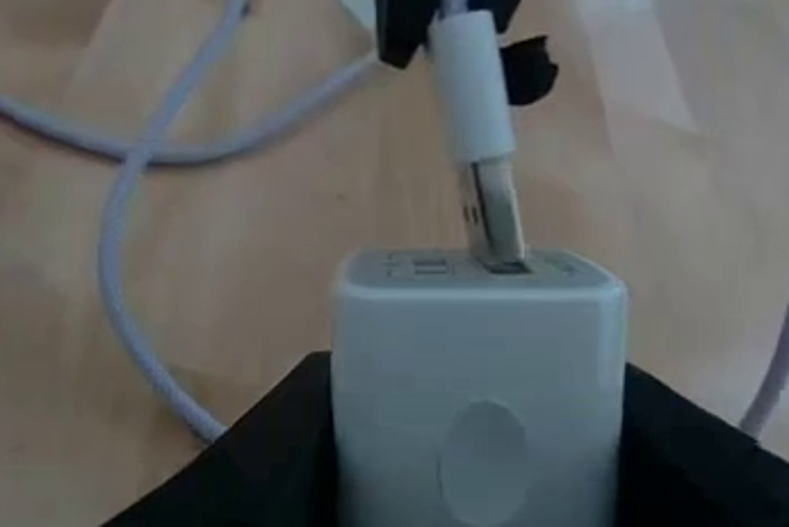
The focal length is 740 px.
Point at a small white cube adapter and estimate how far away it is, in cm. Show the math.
Location: (477, 352)
Edge pixels: (336, 443), (619, 443)
Span in pixels = 619 - 336 = 283 px
Real span ≈ 3.0 cm
Distance from the camera = focal length × real span / span in pixels = 740 × 3.0 / 283 = 7.8 cm
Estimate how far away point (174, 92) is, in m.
0.205
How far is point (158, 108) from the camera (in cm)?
20.1
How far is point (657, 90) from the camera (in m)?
0.299
